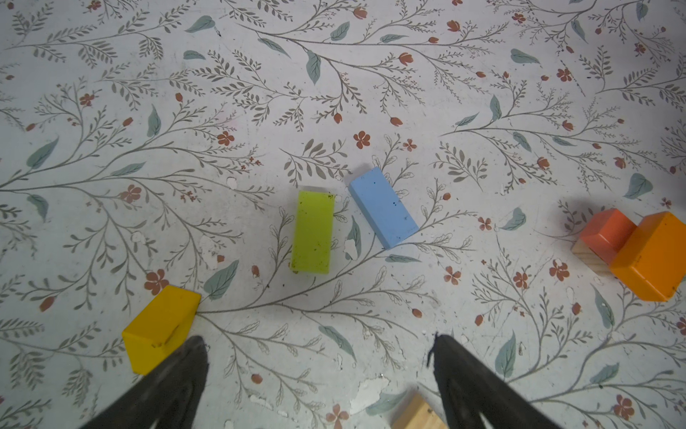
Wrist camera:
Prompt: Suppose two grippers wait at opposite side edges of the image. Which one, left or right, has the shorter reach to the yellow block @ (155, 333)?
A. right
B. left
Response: B. left

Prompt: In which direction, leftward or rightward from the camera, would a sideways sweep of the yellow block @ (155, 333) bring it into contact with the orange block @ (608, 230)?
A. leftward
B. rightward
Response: B. rightward

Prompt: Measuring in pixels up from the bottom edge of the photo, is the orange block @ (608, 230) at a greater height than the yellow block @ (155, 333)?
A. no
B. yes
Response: B. yes

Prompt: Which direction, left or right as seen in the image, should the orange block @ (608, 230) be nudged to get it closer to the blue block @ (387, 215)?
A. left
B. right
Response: A. left

